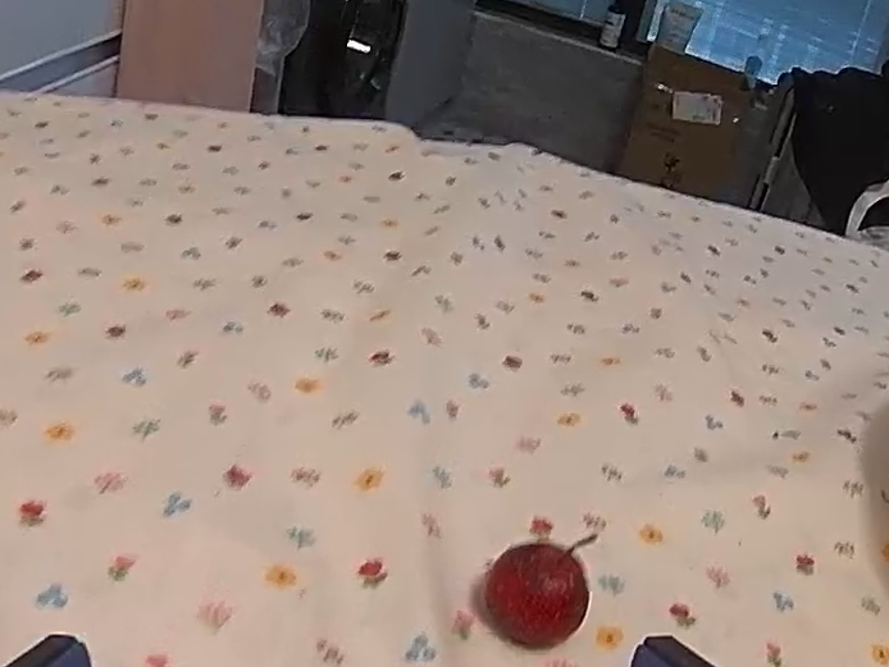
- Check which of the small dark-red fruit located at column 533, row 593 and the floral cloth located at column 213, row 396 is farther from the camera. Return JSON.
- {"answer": "floral cloth"}
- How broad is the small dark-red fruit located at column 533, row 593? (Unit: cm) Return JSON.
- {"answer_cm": 2.6}
